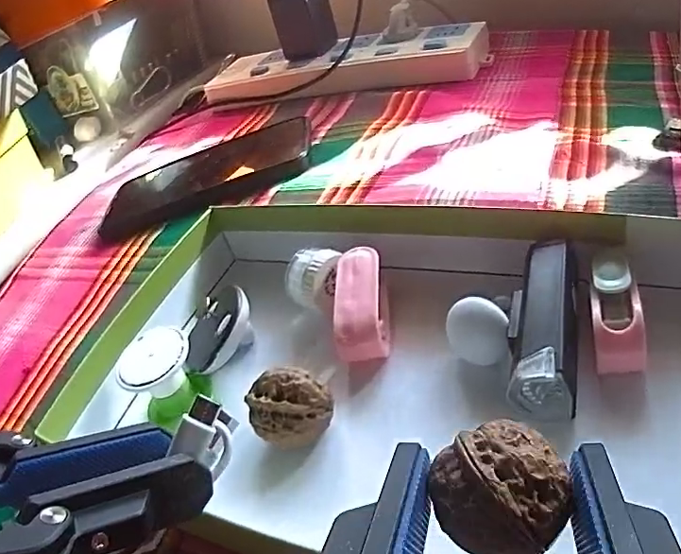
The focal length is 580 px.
Which one's further back, point (174, 314) or point (359, 409)? Point (174, 314)
Estimate the distance between the camera and point (612, 363). Roughly is fine. Roughly 18 cm
Identify whichever of point (579, 408) and point (376, 411) lies farther from the camera. Point (376, 411)
